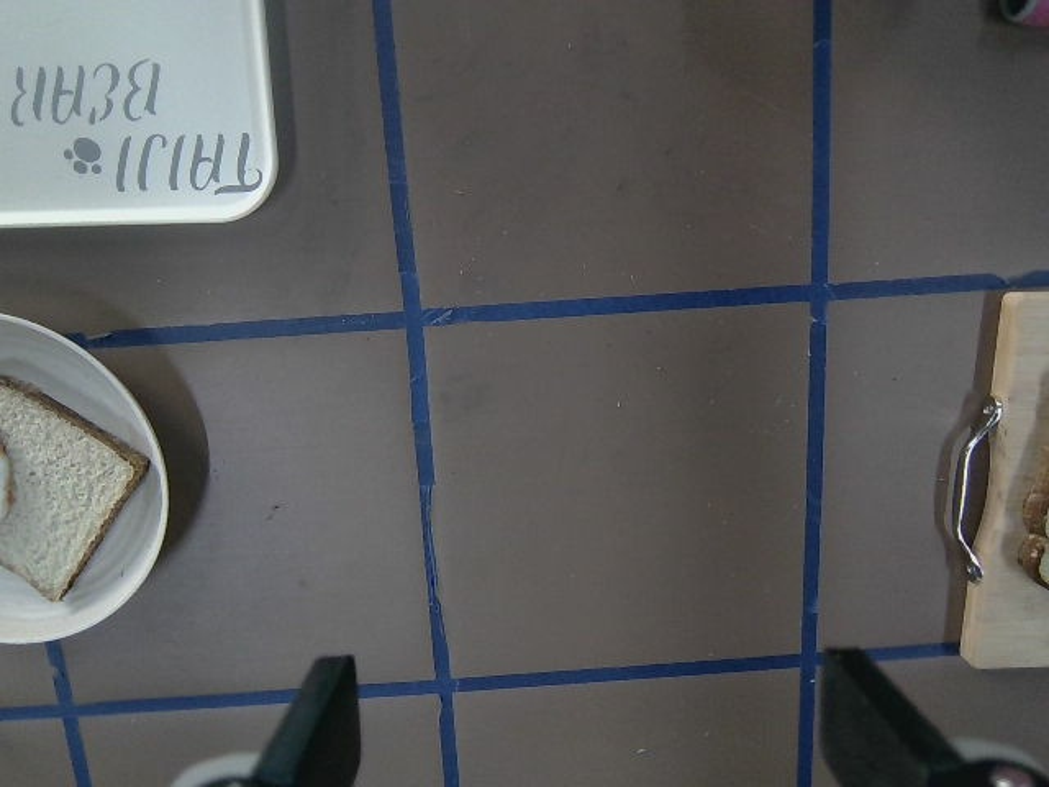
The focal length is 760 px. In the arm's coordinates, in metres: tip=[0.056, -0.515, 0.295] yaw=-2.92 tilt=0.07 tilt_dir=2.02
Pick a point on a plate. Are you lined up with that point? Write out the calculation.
Plate: at (38, 356)
Spot straight below the gripper: (541, 411)
Offset right in the image: about -0.287 m
Offset up in the image: about 0.041 m
Image right, in the arm's axes = (cos(yaw), sin(yaw)) = (cos(-2.92), sin(-2.92)) = (-0.976, -0.220)
Image up, in the arm's axes = (-sin(yaw), cos(yaw)) = (0.220, -0.976)
Move = offset right * image right + offset up * image up = -0.287 * (-0.976, -0.220) + 0.041 * (0.220, -0.976) = (0.289, 0.023) m
Target = tip + move = (0.056, -0.515) + (0.289, 0.023) = (0.345, -0.492) m
Distance to move = sqrt(0.289^2 + 0.023^2) = 0.290 m
Lined up (within 0.02 m)? 0.290 >= 0.02, so no
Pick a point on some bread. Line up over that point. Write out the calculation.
Bread: at (74, 474)
Spot straight below the gripper: (541, 411)
Offset right in the image: about -0.271 m
Offset up in the image: about -0.027 m
Image right, in the arm's axes = (cos(yaw), sin(yaw)) = (cos(-2.92), sin(-2.92)) = (-0.976, -0.220)
Image up, in the arm's axes = (-sin(yaw), cos(yaw)) = (0.220, -0.976)
Move = offset right * image right + offset up * image up = -0.271 * (-0.976, -0.220) + (-0.027) * (0.220, -0.976) = (0.259, 0.086) m
Target = tip + move = (0.056, -0.515) + (0.259, 0.086) = (0.315, -0.429) m
Distance to move = sqrt(0.259^2 + 0.086^2) = 0.273 m
Already lined up (within 0.02 m)? 0.273 >= 0.02, so no
